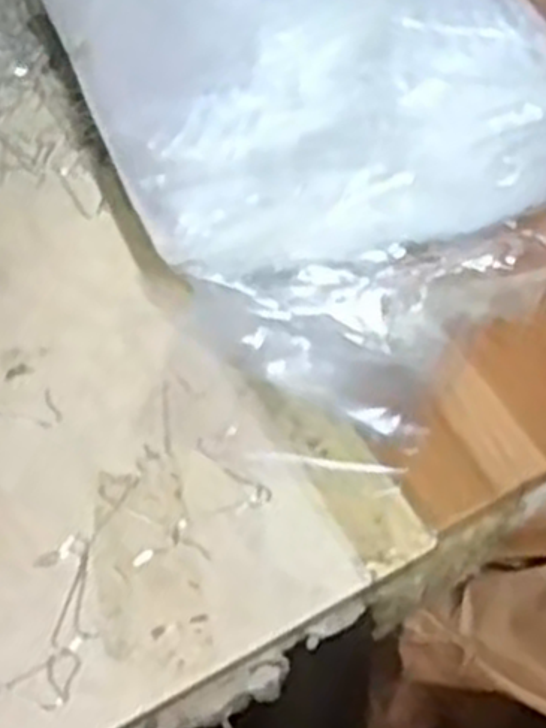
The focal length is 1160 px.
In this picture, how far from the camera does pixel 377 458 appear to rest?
17.13 inches

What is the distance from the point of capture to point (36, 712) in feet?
1.256

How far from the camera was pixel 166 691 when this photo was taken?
39.0 centimetres

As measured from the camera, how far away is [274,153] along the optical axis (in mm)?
438

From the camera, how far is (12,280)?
0.470 metres

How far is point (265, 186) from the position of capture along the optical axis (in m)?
0.438

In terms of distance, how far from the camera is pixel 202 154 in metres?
0.454

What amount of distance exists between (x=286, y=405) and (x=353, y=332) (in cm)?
4.0

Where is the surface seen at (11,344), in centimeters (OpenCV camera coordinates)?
(-10.2, -0.8, 45.1)

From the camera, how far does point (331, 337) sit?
45.6 centimetres

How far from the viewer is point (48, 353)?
450mm

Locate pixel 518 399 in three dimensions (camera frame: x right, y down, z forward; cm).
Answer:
(9.4, 1.3, 45.1)

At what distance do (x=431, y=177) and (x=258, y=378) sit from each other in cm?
10.1

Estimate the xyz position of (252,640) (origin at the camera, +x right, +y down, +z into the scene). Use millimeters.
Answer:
(-7, 92, 401)
